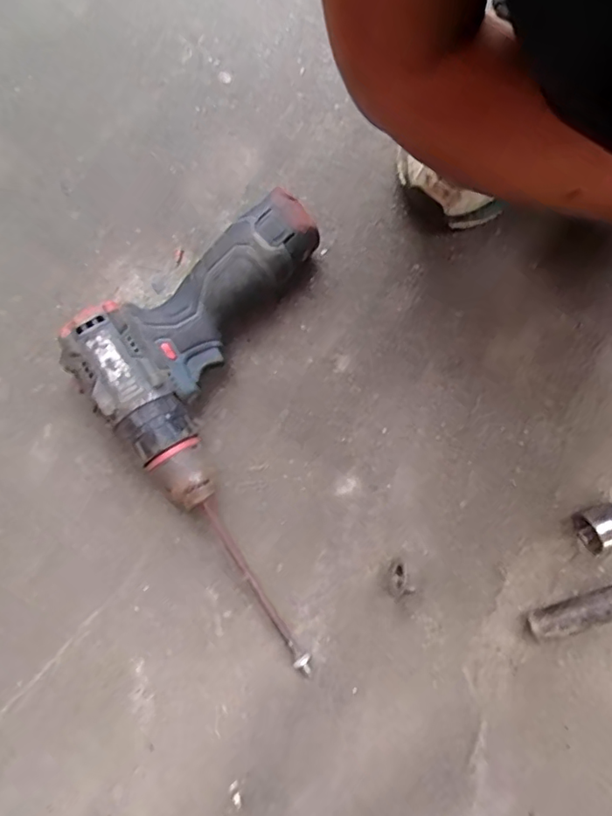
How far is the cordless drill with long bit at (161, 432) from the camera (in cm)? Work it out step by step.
Edge pixels: (295, 197), (295, 669)
Actual size ≈ 32.6 cm
Apparent size = 669 − 197 = 472 px
Focal length ≈ 560 px
Distance from the camera = focal length × actual size ÷ apparent size = 560 × 32.6 ÷ 472 = 38.7 cm
